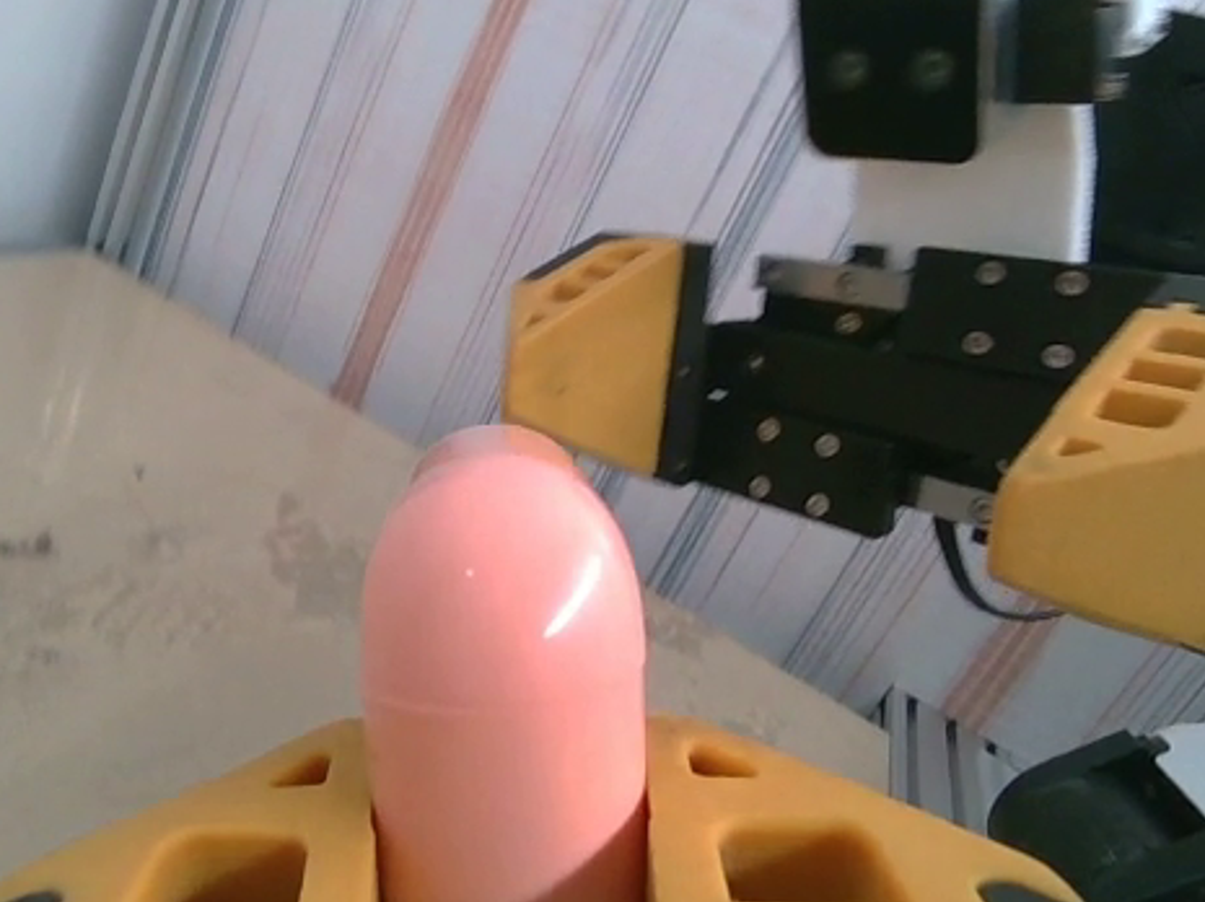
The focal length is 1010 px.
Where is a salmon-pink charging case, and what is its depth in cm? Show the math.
Pixel: (501, 636)
Edges: (366, 724), (643, 724)
Apparent span = 643 - 366 = 277 px
Actual span: about 2.0 cm
Depth = focal length * actual span / apparent span = 1010 * 2.0 / 277 = 7.3 cm
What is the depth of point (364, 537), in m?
0.610
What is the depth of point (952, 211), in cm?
22.5
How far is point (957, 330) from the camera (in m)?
0.216
